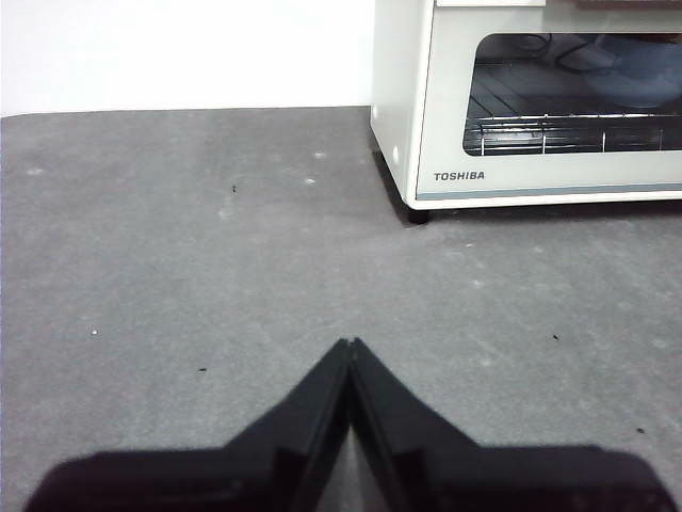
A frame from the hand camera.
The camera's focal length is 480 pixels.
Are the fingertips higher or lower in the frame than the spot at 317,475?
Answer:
Higher.
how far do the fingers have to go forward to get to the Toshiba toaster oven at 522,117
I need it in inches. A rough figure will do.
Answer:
About 11 inches.
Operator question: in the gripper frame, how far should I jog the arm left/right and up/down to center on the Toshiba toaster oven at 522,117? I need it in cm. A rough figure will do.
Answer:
Right: 13 centimeters, up: 4 centimeters.
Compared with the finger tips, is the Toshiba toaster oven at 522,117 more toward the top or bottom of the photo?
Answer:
Top.
